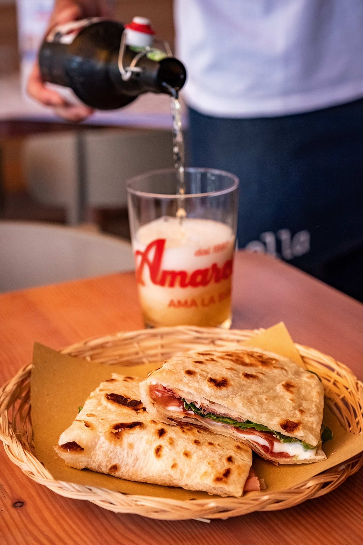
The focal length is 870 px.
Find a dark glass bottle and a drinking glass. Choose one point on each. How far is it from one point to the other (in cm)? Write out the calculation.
Dark glass bottle: at (102, 65), depth ≈ 78.4 cm
Drinking glass: at (184, 245), depth ≈ 72.9 cm
Gap in the image plane ≈ 18.0 cm
Depth gap = 78.4 − 72.9 = 5.5 cm
Straight-line distance = √(gap in the image plane² + depth gap²) = √(18.0² + 5.5²) = 18.8 cm
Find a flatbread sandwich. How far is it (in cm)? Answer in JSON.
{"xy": [153, 445], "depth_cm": 57.4}
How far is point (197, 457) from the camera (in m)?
0.57
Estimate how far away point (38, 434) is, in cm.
60.8
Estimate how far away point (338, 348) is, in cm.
74.3
